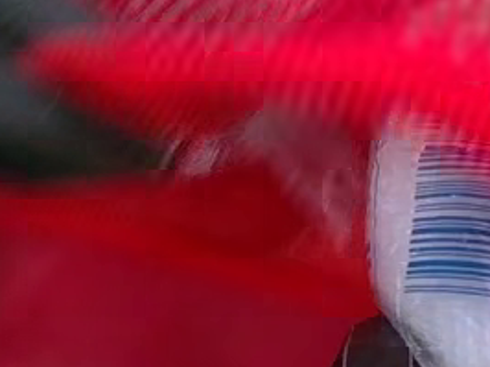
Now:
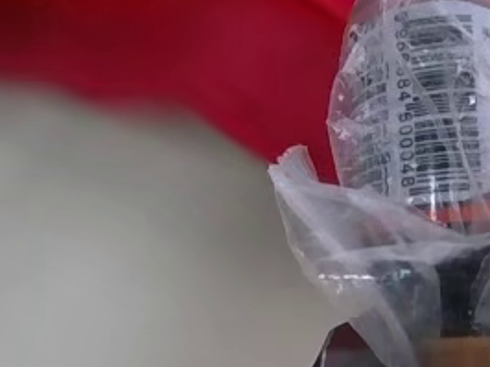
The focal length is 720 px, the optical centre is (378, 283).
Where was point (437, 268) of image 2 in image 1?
moved
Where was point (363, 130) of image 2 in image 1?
moved
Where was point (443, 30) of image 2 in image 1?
moved
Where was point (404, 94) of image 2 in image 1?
moved
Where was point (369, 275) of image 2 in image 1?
moved
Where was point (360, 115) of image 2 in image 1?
moved
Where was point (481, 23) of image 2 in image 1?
moved
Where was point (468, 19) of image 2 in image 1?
moved
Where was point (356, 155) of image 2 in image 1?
moved
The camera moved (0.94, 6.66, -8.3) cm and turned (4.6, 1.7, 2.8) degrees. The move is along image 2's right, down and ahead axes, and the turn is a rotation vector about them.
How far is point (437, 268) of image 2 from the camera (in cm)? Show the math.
Same point in image 1: it moved, so can't triangulate
Depth by eye ≈ 7.6 cm
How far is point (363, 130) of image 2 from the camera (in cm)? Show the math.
Same point in image 1: it moved, so can't triangulate
Depth by eye ≈ 9.0 cm
